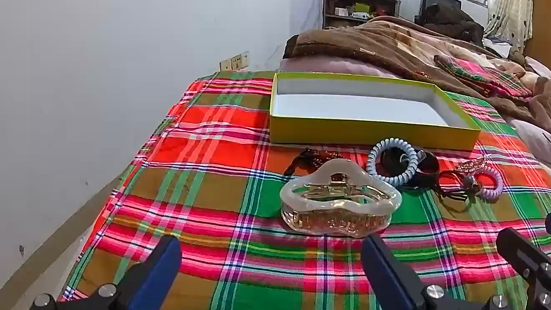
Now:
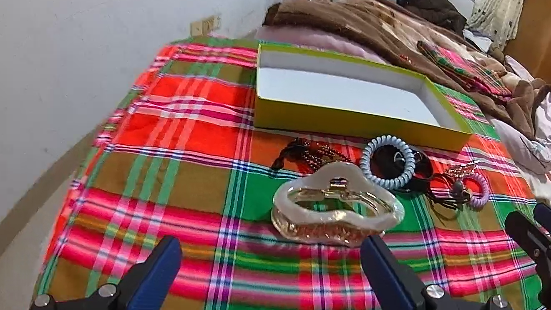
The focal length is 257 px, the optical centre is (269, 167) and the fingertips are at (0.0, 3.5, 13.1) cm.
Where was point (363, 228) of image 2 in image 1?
[362, 214]
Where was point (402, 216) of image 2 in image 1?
[399, 203]
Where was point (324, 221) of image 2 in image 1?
[324, 209]
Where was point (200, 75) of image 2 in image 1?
[224, 104]
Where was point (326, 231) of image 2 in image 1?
[329, 221]
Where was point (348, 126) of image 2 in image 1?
[357, 135]
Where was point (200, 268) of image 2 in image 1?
[216, 255]
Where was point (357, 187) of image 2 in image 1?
[357, 182]
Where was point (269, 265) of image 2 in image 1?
[278, 252]
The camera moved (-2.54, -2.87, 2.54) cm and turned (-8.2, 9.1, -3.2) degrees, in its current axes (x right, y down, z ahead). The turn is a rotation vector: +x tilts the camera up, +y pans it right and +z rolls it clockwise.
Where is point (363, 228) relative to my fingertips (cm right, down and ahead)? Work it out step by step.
In image 1: (362, 214)
Lens distortion: small
With the camera's turn undone = (362, 214) rotated by (8.2, -9.1, 3.2) degrees = (315, 179)
Parallax in y = 179 - 228 = -49 px
Pixels from centre = 179 - 167 = 12 px
Depth = (focal length * move down - pixels from centre * move ahead) / parallax = (257 * (-2.87) - 12 * 2.54) / (-49) = (-737.59 - 30.48) / (-49) = -768.07 / (-49) = 15.7 cm
Right of the camera ~ 6.2 cm
Down from the camera ~ 4.0 cm
From the fingertips = (right, down, depth) - fingertips = (6.2, 4.0, 15.7) - (0.0, 3.5, 13.1) = (6.2, 0.5, 2.6) cm
Would the fingertips close on that exact spot? no
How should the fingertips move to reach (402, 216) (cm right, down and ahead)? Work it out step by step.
In image 1: (399, 203)
Lens distortion: significant, but it mostly cancels in the depth
With the camera's turn undone = (399, 203) rotated by (8.2, -9.1, 3.2) degrees = (349, 170)
Parallax in x = 349 - 402 = -53 px
Pixels from centre = 349 - 269 = 80 px
Depth = (focal length * move right - pixels from centre * move ahead) / parallax = (257 * (-2.54) - 80 * 2.54) / (-53) = (-652.78 - 203.2) / (-53) = -855.98 / (-53) = 16.2 cm
Right of the camera ~ 9.4 cm
Down from the camera ~ 3.4 cm
From the fingertips = (right, down, depth) - fingertips = (9.4, 3.4, 16.2) - (0.0, 3.5, 13.1) = (9.4, -0.1, 3.1) cm
Would the fingertips close on that exact spot? no
